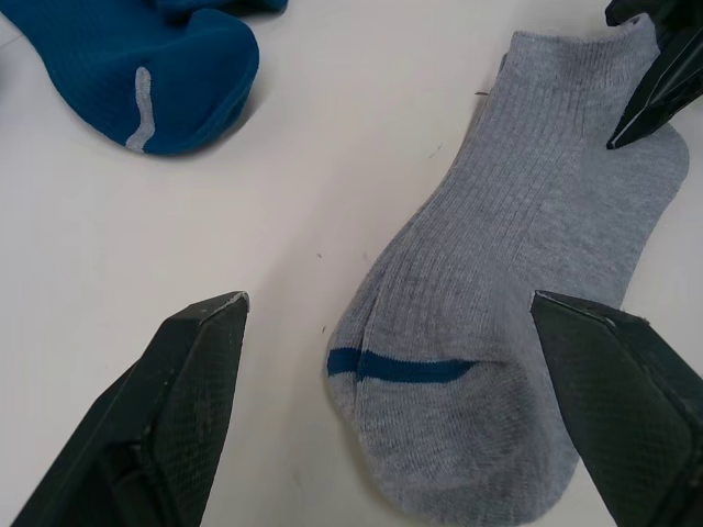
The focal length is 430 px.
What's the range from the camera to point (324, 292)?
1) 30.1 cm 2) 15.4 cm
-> 2) 15.4 cm
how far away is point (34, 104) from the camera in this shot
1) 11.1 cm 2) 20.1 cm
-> 2) 20.1 cm
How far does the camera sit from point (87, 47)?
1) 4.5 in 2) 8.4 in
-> 2) 8.4 in
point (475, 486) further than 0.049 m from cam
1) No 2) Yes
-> 2) Yes
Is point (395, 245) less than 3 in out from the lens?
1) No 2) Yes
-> 1) No
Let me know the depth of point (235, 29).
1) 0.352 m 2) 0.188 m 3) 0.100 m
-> 2) 0.188 m
